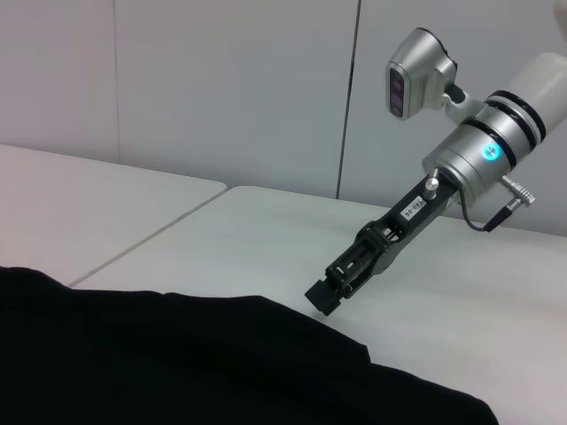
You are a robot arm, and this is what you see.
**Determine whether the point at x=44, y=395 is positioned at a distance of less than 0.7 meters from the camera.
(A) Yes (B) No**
A

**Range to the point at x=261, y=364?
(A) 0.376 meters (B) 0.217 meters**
A

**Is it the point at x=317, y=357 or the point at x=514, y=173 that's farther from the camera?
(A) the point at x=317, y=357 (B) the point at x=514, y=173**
B

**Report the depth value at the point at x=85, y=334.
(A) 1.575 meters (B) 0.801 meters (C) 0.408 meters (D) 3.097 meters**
C

